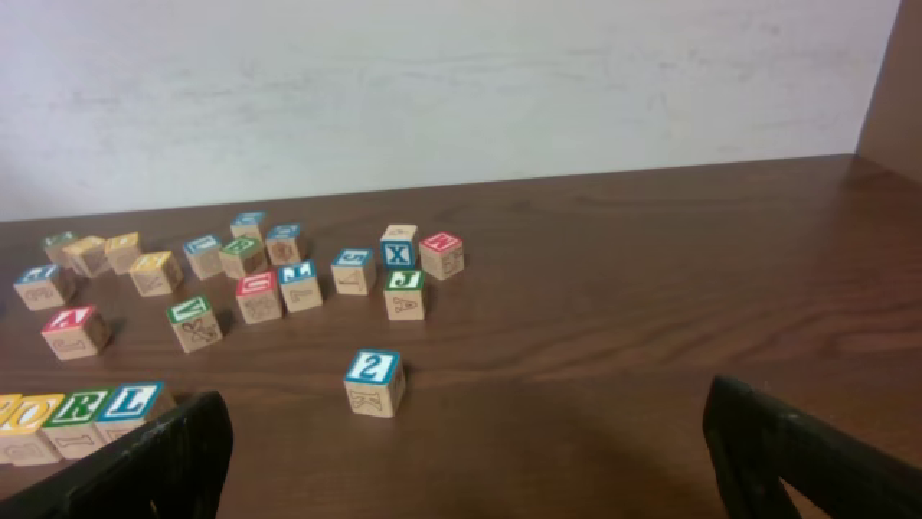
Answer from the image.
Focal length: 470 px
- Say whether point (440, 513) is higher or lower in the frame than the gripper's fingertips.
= lower
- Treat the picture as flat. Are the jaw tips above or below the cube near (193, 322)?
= below
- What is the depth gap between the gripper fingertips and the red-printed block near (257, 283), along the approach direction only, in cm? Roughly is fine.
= 27
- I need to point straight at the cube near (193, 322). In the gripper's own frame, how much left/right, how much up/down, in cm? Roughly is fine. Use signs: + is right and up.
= -21, -12
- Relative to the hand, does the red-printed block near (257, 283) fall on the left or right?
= left
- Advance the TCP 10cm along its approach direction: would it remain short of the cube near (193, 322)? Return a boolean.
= true
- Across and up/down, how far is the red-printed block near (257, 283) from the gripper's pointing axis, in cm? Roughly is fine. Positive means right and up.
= -17, -11
